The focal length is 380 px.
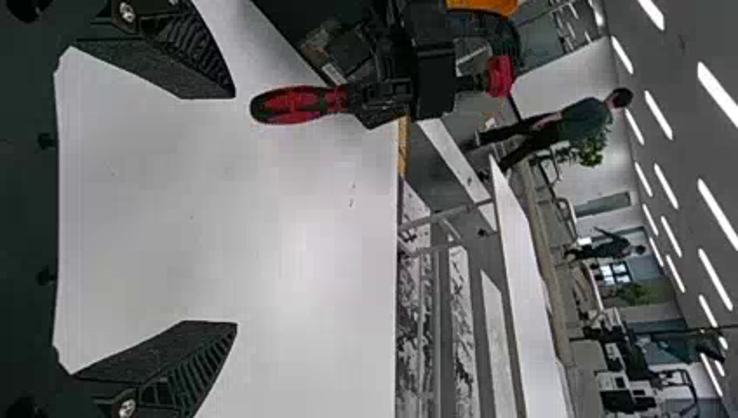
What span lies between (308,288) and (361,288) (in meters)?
0.113

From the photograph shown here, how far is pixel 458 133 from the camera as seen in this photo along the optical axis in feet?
15.411

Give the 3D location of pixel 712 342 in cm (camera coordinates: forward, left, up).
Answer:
(518.4, -466.5, -186.4)

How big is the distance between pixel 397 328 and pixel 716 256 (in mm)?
7220

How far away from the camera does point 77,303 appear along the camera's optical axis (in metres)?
0.266

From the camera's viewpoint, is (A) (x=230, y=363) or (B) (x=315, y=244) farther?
(B) (x=315, y=244)

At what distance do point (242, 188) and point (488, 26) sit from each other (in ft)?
1.016

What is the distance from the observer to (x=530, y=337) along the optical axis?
52.92 inches

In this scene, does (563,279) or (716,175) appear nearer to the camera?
(716,175)

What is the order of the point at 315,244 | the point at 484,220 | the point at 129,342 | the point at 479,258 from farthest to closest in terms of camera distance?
the point at 484,220, the point at 479,258, the point at 315,244, the point at 129,342

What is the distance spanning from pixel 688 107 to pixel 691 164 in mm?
1094

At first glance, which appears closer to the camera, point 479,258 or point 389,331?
point 389,331

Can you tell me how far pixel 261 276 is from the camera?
413 mm

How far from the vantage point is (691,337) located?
16.992ft

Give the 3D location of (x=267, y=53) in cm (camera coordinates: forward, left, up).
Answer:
(54.1, 15.5, 22.2)

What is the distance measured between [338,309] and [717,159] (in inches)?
263.54

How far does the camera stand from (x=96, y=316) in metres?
0.274

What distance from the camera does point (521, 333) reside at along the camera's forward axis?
1.271m

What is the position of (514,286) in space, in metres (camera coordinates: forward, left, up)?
(1.374, -0.508, -0.288)

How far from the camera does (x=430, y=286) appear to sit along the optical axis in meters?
2.535

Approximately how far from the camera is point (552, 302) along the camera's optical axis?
6048 mm

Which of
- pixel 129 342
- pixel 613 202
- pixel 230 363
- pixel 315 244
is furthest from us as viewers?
pixel 613 202

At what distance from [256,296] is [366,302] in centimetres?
20.3
